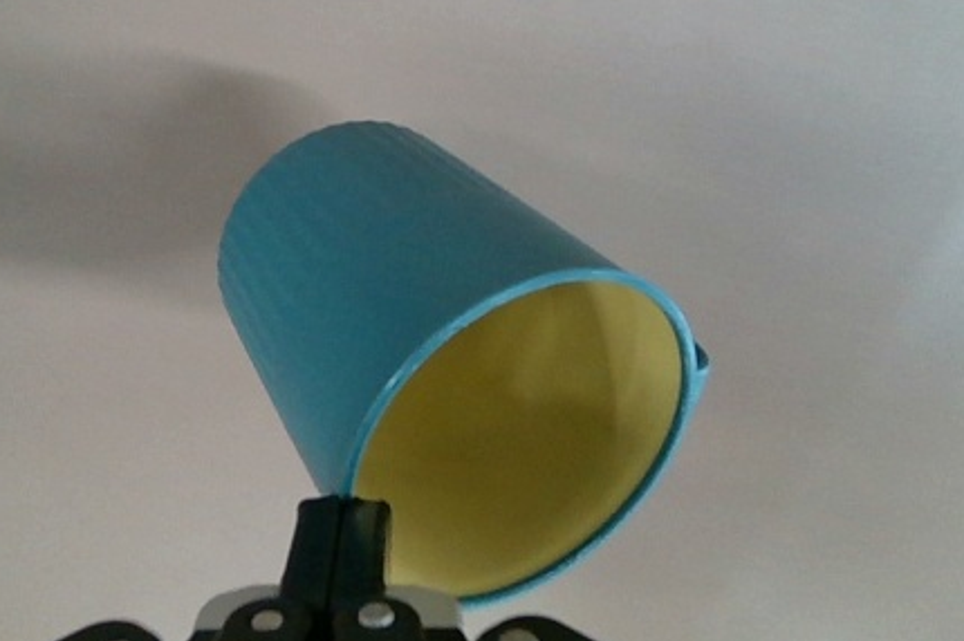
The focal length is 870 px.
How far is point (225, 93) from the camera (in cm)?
30.8
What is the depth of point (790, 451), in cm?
44.1
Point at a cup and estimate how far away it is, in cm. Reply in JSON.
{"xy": [462, 366], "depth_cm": 23.1}
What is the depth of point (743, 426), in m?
0.427
